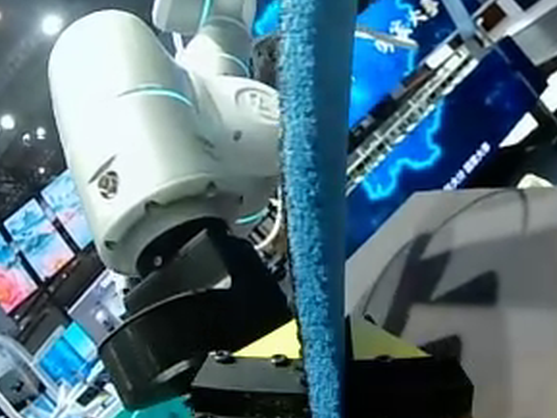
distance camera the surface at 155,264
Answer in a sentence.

From the viewpoint of this photo, the surface at 155,264 is 21.2 cm away.

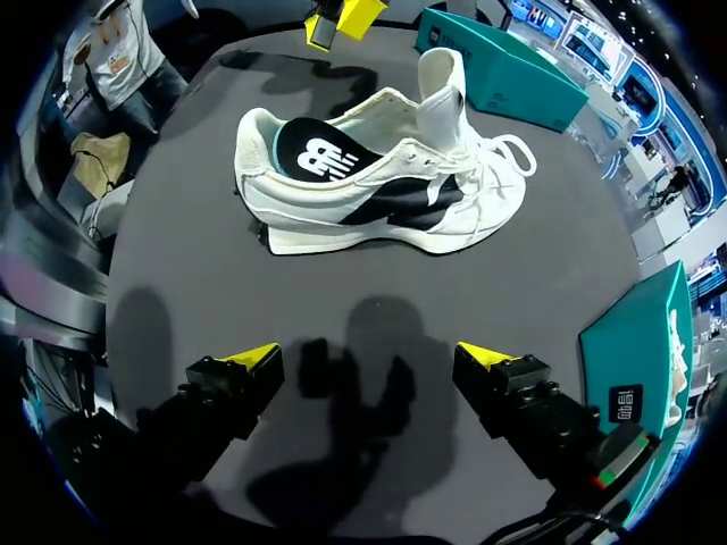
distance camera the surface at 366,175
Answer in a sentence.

From the viewpoint of this photo, the surface at 366,175 is 14.2 cm away.

